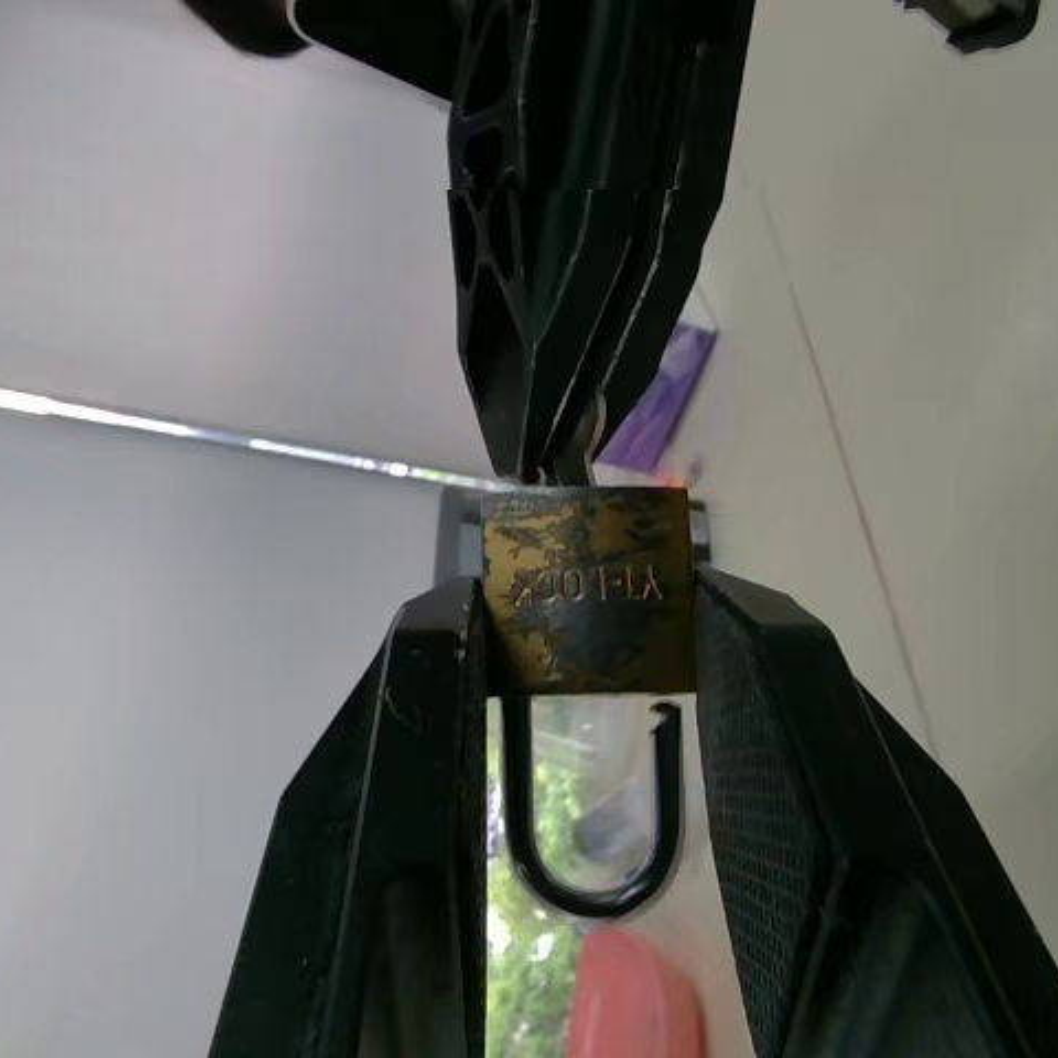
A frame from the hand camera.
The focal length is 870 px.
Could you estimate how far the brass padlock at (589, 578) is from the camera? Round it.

10 centimetres

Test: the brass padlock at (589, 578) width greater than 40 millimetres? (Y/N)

N

